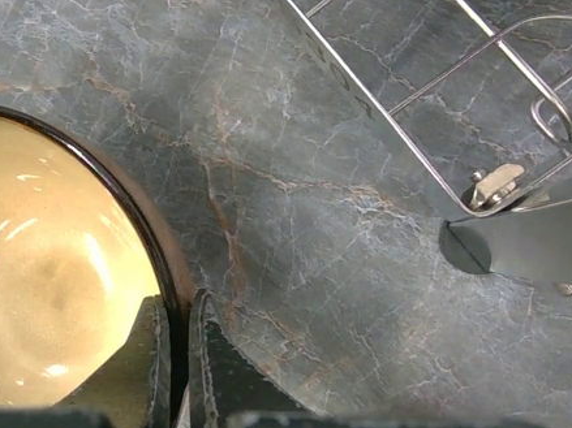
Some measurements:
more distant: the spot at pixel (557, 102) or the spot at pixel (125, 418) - The spot at pixel (557, 102)
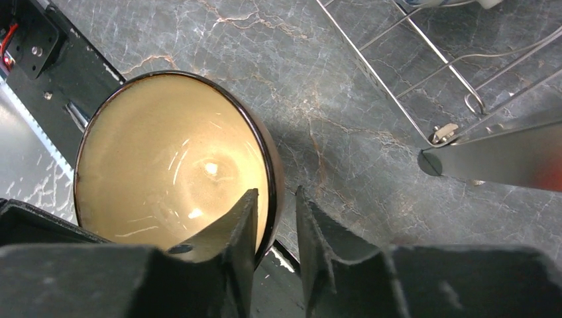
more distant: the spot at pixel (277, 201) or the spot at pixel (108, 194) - The spot at pixel (108, 194)
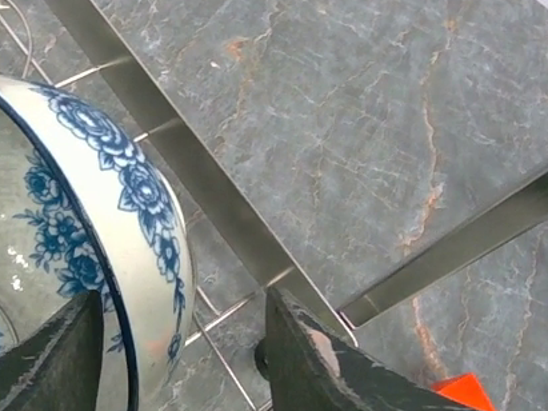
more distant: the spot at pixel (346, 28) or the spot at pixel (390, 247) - The spot at pixel (346, 28)
